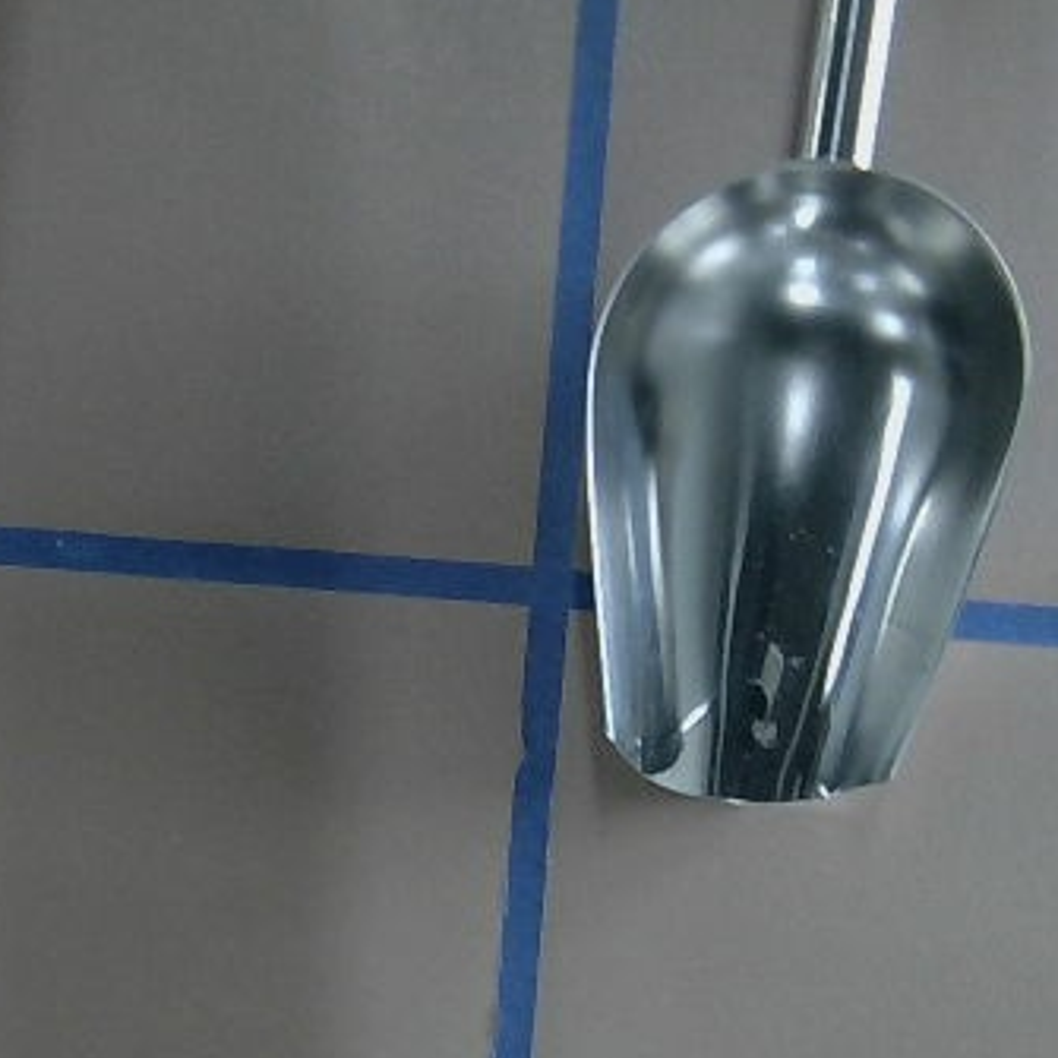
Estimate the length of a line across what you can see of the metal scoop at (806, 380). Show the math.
True span: about 17.9 cm
Edges: (806, 86), (806, 797)
Apparent span = 797 - 86 = 711 px
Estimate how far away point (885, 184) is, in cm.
32.1
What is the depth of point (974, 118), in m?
0.367
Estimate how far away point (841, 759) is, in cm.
34.6
